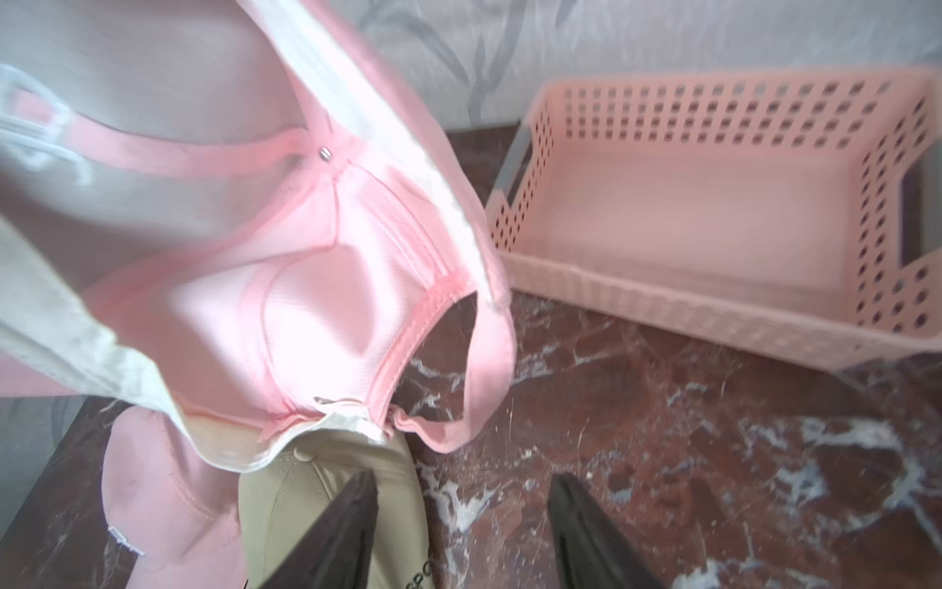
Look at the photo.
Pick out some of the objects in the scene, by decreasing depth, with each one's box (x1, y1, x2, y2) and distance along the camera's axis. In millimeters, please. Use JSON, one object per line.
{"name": "pink plastic basket", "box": [486, 69, 942, 370], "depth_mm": 293}
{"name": "pink baseball cap", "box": [102, 407, 247, 589], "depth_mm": 283}

